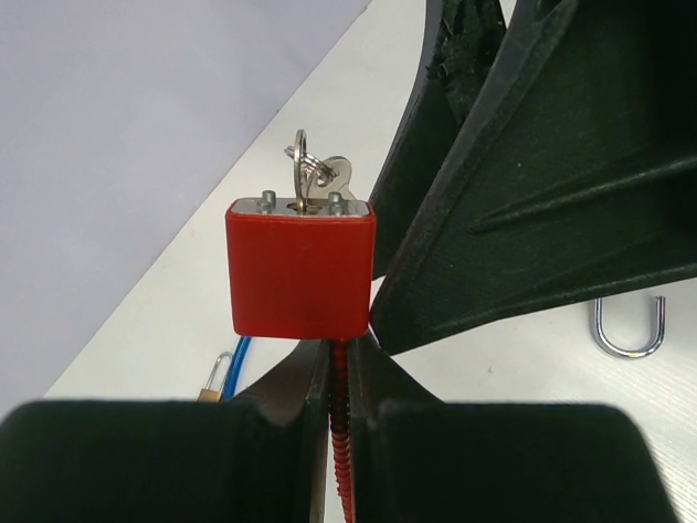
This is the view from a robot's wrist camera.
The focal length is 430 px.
The camera is separated from point column 563, row 278 by 10 centimetres.
A string stretched from point column 359, row 373 to point column 413, row 66 would measure 60 centimetres.
The Euclidean distance from point column 11, row 51 to point column 563, row 278 measures 51 centimetres.
From point column 405, row 93 to point column 191, row 206 it is 34 centimetres.
From the camera's viewpoint, the closer of point column 413, row 66 and point column 17, row 278 is point column 17, row 278.
The range from the camera to point column 405, row 93 is 59 centimetres.
